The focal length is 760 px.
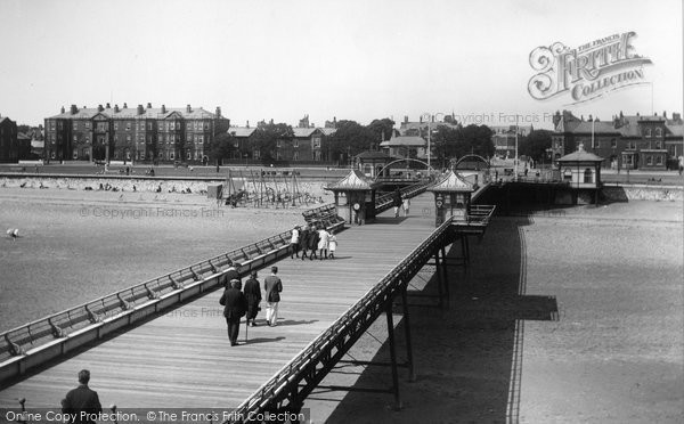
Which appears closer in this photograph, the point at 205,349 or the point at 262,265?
the point at 205,349

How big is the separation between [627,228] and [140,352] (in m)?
54.8

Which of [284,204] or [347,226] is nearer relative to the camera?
[347,226]

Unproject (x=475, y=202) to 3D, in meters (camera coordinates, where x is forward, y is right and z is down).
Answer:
(53.25, 9.38, -0.68)

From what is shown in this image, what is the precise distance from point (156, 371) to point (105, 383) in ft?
3.00

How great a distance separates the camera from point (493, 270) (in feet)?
130

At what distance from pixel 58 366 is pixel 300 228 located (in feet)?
42.6

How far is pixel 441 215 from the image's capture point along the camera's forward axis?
35094 mm

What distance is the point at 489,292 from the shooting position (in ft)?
109

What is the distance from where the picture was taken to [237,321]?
46.9ft

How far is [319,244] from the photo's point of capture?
24.2m

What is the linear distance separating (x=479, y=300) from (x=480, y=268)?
894 centimetres

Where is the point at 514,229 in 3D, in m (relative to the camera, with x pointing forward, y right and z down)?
(60.94, 13.84, 1.42)

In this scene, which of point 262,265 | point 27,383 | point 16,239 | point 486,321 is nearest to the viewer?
point 27,383

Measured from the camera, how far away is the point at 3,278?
32.9m

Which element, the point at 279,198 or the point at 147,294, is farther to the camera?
the point at 279,198

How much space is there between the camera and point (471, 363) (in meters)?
21.8

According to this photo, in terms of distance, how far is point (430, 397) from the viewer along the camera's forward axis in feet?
61.7

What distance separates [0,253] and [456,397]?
100 ft

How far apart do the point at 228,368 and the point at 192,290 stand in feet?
18.3

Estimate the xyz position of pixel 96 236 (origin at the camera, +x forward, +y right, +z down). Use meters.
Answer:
(49.59, -16.03, 1.60)

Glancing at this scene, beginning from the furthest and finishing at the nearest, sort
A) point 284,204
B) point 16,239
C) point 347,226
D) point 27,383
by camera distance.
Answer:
1. point 284,204
2. point 16,239
3. point 347,226
4. point 27,383

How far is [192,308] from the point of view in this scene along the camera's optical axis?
56.4 ft
